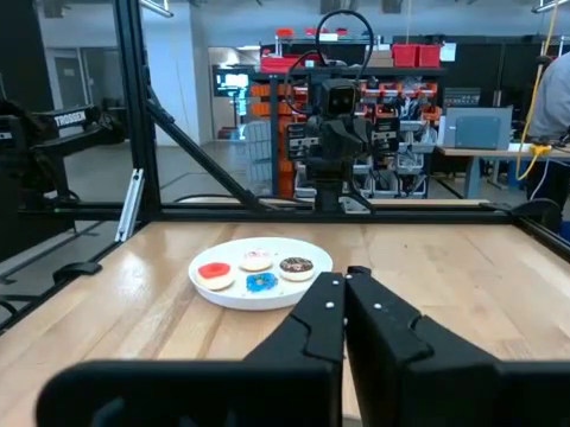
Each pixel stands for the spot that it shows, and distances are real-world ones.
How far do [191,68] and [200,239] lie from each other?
14.892 ft

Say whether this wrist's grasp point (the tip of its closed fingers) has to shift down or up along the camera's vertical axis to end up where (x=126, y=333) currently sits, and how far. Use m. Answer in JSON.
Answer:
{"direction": "down", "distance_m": 0.112}

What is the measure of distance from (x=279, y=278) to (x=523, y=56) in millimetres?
4608

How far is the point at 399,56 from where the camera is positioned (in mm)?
2274

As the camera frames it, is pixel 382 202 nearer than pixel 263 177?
Yes

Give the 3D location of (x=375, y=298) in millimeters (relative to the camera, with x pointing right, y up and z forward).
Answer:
(20, -18, 82)

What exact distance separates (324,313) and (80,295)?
51.9cm

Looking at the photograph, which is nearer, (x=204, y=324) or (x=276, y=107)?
(x=204, y=324)

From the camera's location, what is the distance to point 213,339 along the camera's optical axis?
40.6 centimetres

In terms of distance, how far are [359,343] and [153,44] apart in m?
5.353

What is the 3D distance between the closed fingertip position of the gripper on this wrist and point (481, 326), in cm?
37.9

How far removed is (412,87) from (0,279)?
106.10 inches

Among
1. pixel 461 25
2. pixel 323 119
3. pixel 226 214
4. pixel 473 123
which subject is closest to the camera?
pixel 323 119

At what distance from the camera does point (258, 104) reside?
286.9cm

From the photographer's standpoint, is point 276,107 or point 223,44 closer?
point 276,107

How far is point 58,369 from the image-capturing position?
373 mm

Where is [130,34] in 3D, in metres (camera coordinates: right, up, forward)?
(-0.279, 0.323, 0.704)

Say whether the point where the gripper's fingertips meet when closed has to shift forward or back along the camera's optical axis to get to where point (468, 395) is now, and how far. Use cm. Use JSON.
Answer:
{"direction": "back", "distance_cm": 6.9}

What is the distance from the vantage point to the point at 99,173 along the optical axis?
3.800m

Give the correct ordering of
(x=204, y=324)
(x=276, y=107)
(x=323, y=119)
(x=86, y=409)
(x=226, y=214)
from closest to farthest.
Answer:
(x=86, y=409) < (x=204, y=324) < (x=323, y=119) < (x=226, y=214) < (x=276, y=107)

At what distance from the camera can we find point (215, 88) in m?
4.694

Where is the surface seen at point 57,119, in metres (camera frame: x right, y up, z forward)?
(-0.473, 0.197, 0.819)

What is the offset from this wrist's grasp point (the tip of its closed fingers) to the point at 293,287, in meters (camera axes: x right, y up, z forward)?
(-0.004, -0.075, 0.377)

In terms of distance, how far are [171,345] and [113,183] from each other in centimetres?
357.5

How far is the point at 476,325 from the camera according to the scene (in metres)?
0.414

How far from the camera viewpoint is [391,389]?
64mm

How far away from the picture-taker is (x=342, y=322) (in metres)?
0.073
